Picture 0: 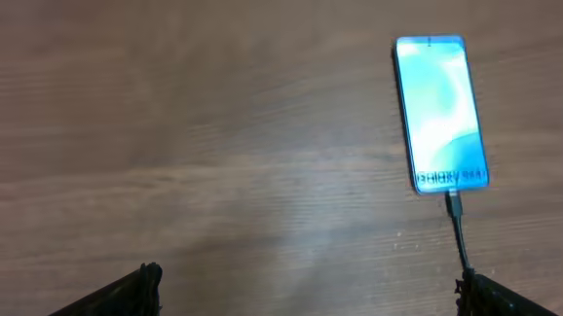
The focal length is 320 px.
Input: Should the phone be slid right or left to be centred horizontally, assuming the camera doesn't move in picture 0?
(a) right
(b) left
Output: (b)
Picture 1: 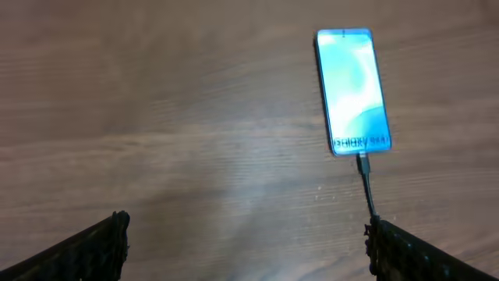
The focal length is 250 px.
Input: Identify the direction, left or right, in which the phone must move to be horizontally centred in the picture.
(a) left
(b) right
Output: (a)
